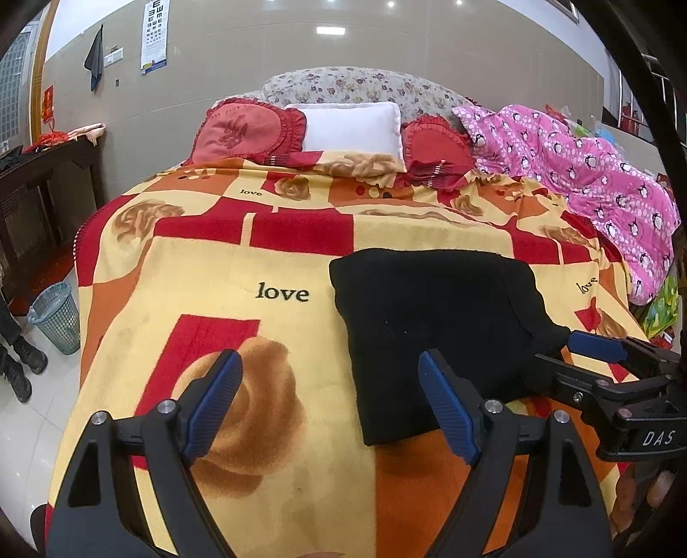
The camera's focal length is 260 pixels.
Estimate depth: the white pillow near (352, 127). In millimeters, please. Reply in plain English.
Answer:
From the viewpoint of this photo, the white pillow near (352, 127) is 724 millimeters away.
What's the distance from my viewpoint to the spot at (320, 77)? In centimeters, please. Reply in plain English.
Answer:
In camera coordinates, the spot at (320, 77) has a depth of 75.8 centimeters.
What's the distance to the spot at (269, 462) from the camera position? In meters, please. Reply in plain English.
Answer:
The camera is separated from the spot at (269, 462) by 0.133 meters.
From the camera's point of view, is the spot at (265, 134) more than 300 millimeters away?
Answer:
yes
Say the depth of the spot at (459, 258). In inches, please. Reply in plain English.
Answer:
The distance between the lens and the spot at (459, 258) is 8.2 inches.
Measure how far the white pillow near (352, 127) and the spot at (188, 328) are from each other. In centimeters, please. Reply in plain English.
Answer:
The segment joining the white pillow near (352, 127) and the spot at (188, 328) has a length of 75.4 centimeters.
